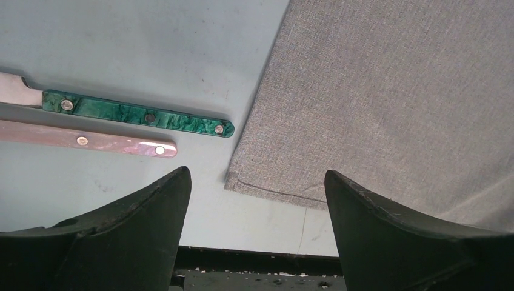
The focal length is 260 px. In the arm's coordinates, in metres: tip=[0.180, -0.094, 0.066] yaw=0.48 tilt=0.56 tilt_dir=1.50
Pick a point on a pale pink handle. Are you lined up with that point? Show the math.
Pale pink handle: pixel (16, 131)
Where the gripper would land: (231, 139)
Offset right in the picture ≈ -0.129 m
Offset up in the picture ≈ 0.024 m
Picture right, in the arm's axes = (cos(yaw), sin(yaw)) = (cos(0.48), sin(0.48)) = (0.887, 0.462)
Picture up, in the arm's axes = (-sin(yaw), cos(yaw)) = (-0.462, 0.887)
Move = offset right * picture right + offset up * picture up = -0.129 * (0.887, 0.462) + 0.024 * (-0.462, 0.887) = (-0.126, -0.038) m
New position = tip + move = (0.180, -0.094) + (-0.126, -0.038) = (0.054, -0.132) m
Length of the move = sqrt((-0.126)^2 + (-0.038)^2) = 0.132 m
Lined up (within 0.02 m)? 0.132 >= 0.02, so no
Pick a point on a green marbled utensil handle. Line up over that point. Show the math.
Green marbled utensil handle: pixel (86, 106)
Where the gripper would land: (231, 139)
Offset right in the picture ≈ -0.091 m
Offset up in the picture ≈ 0.036 m
Picture right, in the arm's axes = (cos(yaw), sin(yaw)) = (cos(0.48), sin(0.48)) = (0.887, 0.462)
Picture up, in the arm's axes = (-sin(yaw), cos(yaw)) = (-0.462, 0.887)
Move = offset right * picture right + offset up * picture up = -0.091 * (0.887, 0.462) + 0.036 * (-0.462, 0.887) = (-0.097, -0.010) m
New position = tip + move = (0.180, -0.094) + (-0.097, -0.010) = (0.083, -0.104) m
Length of the move = sqrt((-0.097)^2 + (-0.010)^2) = 0.098 m
Lined up to begin with (within 0.02 m)? 0.098 >= 0.02, so no
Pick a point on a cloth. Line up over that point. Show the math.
Cloth: pixel (384, 105)
Where the gripper would land: (231, 139)
Offset right in the picture ≈ 0.141 m
Offset up in the picture ≈ 0.016 m
Picture right, in the arm's axes = (cos(yaw), sin(yaw)) = (cos(0.48), sin(0.48)) = (0.887, 0.462)
Picture up, in the arm's axes = (-sin(yaw), cos(yaw)) = (-0.462, 0.887)
Move = offset right * picture right + offset up * picture up = 0.141 * (0.887, 0.462) + 0.016 * (-0.462, 0.887) = (0.118, 0.079) m
New position = tip + move = (0.180, -0.094) + (0.118, 0.079) = (0.298, -0.015) m
Length of the move = sqrt(0.118^2 + 0.079^2) = 0.142 m
Lined up to begin with (within 0.02 m)? 0.142 >= 0.02, so no
